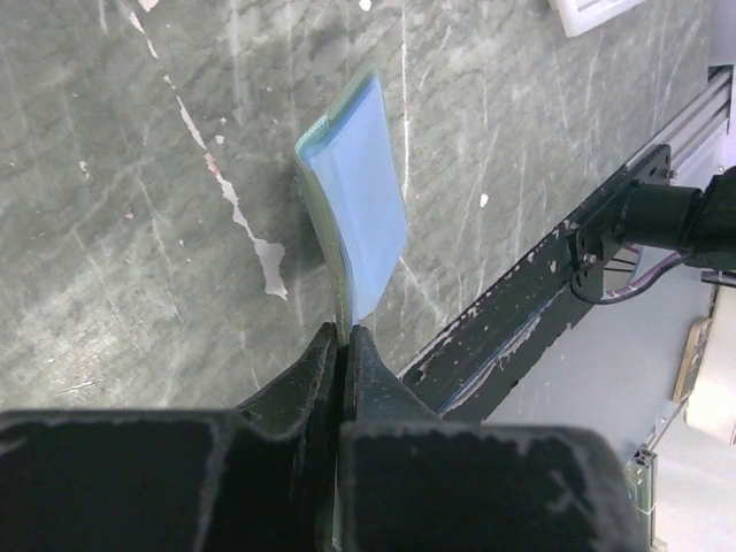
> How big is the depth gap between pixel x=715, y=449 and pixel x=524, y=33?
50.3 cm
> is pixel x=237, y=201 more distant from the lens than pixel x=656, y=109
nope
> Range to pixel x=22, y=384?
18.7 cm
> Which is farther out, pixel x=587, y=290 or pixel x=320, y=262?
pixel x=587, y=290
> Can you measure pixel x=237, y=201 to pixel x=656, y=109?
47.8 cm
